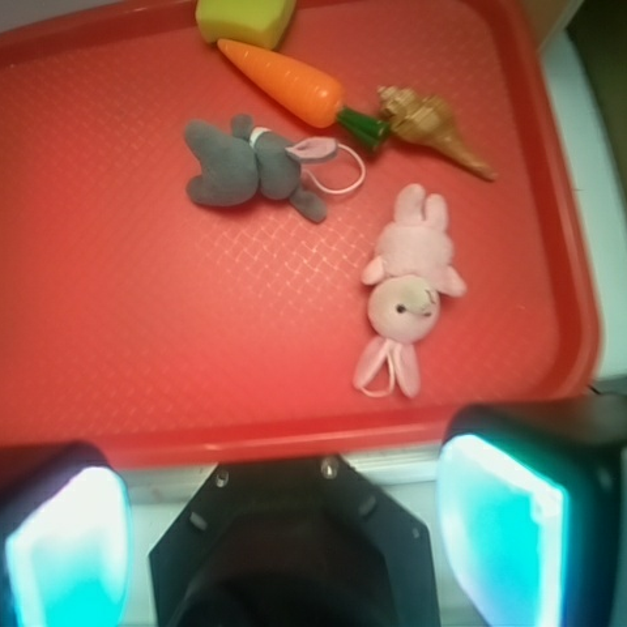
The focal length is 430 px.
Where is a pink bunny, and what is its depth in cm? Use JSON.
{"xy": [402, 310], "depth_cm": 21.7}
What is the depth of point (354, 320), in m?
0.247
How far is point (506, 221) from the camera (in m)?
0.250
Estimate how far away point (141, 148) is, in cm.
27.0
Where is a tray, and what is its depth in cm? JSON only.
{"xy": [101, 310], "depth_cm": 25.9}
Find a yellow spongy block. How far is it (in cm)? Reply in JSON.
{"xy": [257, 22], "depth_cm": 24.9}
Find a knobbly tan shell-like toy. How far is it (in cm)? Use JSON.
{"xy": [423, 120], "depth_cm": 23.3}
